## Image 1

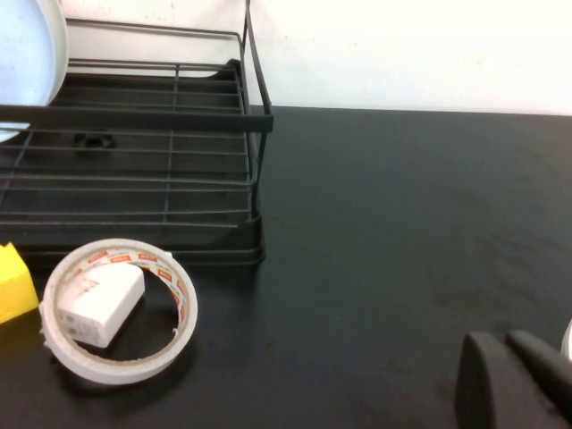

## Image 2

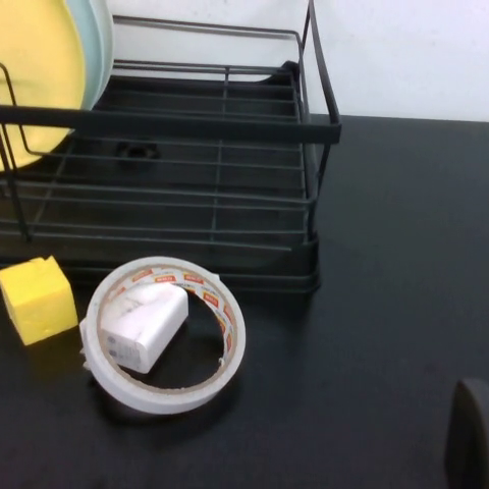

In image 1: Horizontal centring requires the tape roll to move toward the right.
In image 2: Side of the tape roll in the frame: left.
